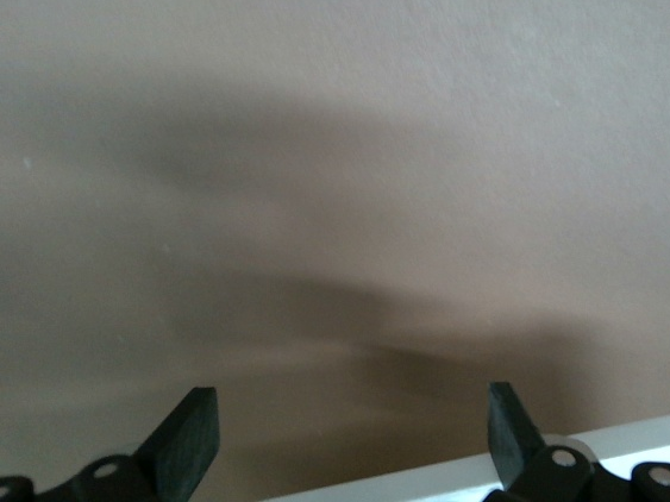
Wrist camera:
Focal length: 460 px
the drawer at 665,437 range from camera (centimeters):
14.2
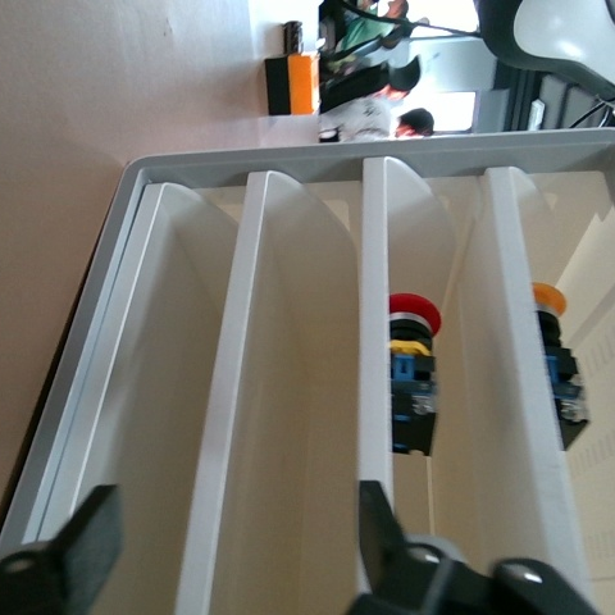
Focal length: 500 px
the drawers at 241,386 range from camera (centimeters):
22.6
